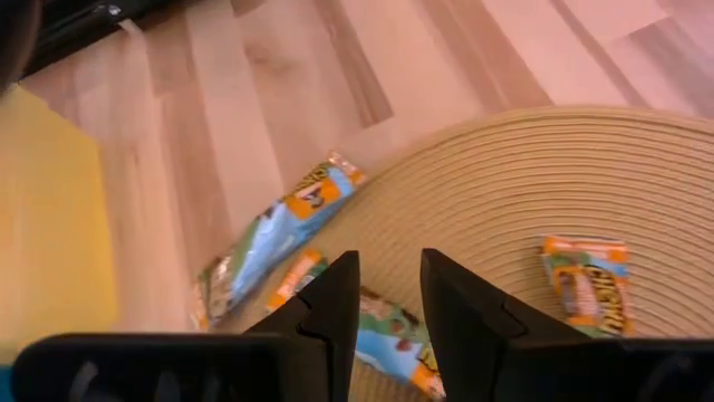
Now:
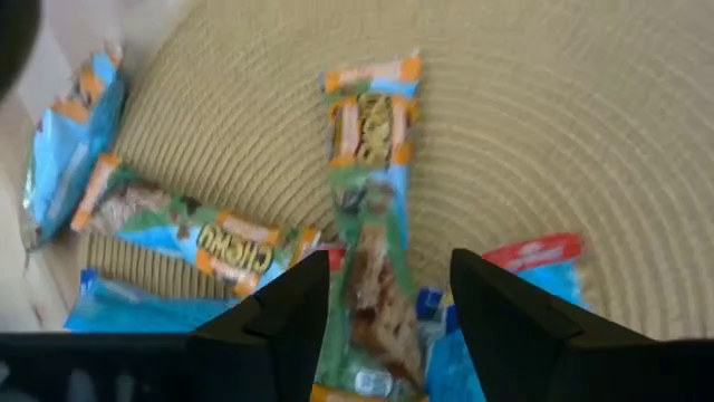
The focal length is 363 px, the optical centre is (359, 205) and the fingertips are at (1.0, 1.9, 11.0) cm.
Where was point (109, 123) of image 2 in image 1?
[322, 223]
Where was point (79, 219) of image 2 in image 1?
[274, 301]
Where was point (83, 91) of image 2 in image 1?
[320, 195]
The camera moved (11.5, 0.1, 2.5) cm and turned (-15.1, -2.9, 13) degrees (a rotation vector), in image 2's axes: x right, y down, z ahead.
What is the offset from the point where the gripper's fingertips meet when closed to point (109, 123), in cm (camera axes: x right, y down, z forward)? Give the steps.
Match in image 1: (322, 223)
Lens distortion: small
With the camera's turn undone = (322, 223) rotated by (15.1, 2.9, -13) degrees = (334, 133)
Parallax in x = 334 - 109 = 225 px
Pixels from centre = 334 - 359 = -25 px
Depth = (focal length × move right - pixels from centre × move ahead) / parallax = (363 × 11.5 - (-25) × 2.5) / 225 = (4174.5 - (-62.5)) / 225 = 4237 / 225 = 18.8 cm
Right of the camera ≈ -13.1 cm
Down from the camera ≈ -4.3 cm
Offset = (right, down, depth) - fingertips = (-13.1, -4.3, 18.8) - (1.0, 1.9, 11.0) = (-14.1, -6.2, 7.8) cm
Is that point where the fingertips would close? no
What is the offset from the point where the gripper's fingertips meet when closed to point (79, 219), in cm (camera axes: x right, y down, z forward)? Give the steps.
Match in image 1: (274, 301)
Lens distortion: small
With the camera's turn undone = (274, 301) rotated by (15.1, 2.9, -13) degrees = (308, 217)
Parallax in x = 308 - 79 = 229 px
Pixels from centre = 308 - 359 = -51 px
Depth = (focal length × move right - pixels from centre × move ahead) / parallax = (363 × 11.5 - (-51) × 2.5) / 229 = (4174.5 - (-127.5)) / 229 = 4302 / 229 = 18.8 cm
Right of the camera ≈ -14.7 cm
Down from the camera ≈ 0.8 cm
Offset = (right, down, depth) - fingertips = (-14.7, 0.8, 18.8) - (1.0, 1.9, 11.0) = (-15.7, -1.1, 7.8) cm
Is that point where the fingertips would close? no
